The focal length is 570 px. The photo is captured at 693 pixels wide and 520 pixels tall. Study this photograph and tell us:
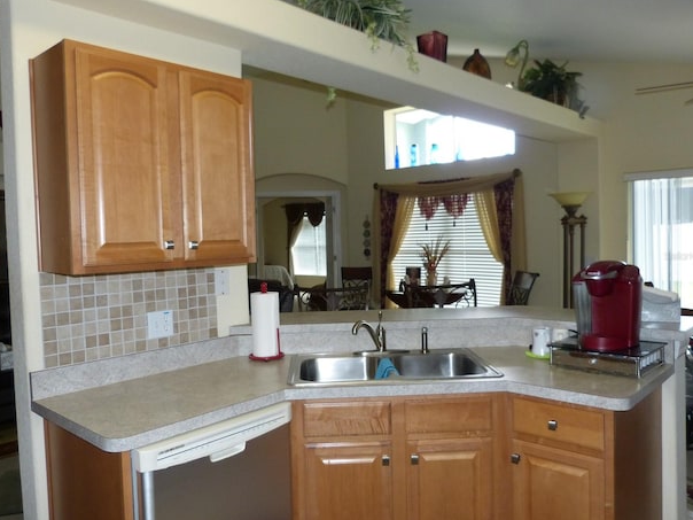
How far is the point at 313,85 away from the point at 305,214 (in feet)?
6.58

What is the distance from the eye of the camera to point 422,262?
7.38m

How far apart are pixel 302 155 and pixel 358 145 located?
83cm

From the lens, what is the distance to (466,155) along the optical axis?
6.89 metres

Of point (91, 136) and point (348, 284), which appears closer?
point (91, 136)

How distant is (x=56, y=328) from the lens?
1951 mm

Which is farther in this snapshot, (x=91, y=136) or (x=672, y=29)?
(x=672, y=29)

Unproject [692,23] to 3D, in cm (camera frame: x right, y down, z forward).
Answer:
(225, -154, 372)

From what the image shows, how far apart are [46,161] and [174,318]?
798mm

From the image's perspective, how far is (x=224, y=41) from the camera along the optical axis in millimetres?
2317

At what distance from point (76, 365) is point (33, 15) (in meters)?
1.18

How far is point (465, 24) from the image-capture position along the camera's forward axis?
446cm

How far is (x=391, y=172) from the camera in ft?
25.1

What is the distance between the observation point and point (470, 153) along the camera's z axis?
685cm

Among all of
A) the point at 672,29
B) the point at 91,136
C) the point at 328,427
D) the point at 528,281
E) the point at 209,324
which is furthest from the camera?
the point at 528,281

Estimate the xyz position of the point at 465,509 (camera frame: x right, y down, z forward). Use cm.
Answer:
(44, 93, 214)

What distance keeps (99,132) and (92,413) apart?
88cm

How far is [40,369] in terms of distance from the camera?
1.91 meters

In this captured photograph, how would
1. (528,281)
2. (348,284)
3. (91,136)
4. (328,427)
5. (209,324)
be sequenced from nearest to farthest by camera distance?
(91,136), (328,427), (209,324), (528,281), (348,284)

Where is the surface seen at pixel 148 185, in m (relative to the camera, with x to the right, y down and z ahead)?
(-0.67, -0.25, 1.92)

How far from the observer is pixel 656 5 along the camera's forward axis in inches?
132

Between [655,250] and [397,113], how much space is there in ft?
12.1

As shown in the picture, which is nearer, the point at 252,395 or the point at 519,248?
the point at 252,395
